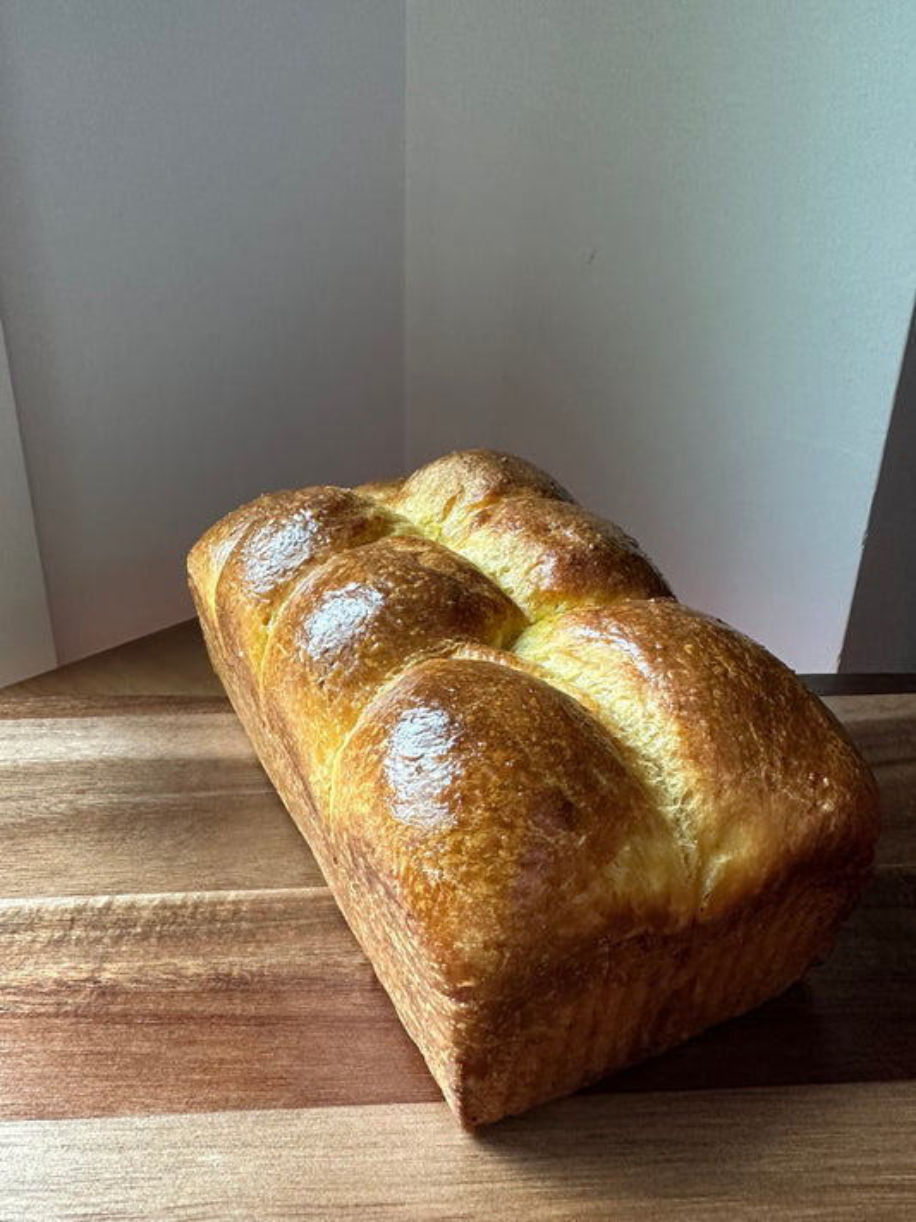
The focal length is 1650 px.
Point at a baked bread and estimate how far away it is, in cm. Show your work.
Pixel: (530, 770)
Endpoints: (251, 502), (767, 997)
Size in the image = √((767 - 251)² + (997 - 502)²) = 715 px
Physical size ≈ 19.0 cm
Distance = focal length × physical size / size in the image = 1650 × 19.0 / 715 = 43.8 cm
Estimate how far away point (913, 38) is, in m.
0.577
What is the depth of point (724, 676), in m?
0.448
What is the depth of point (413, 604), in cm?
48.3
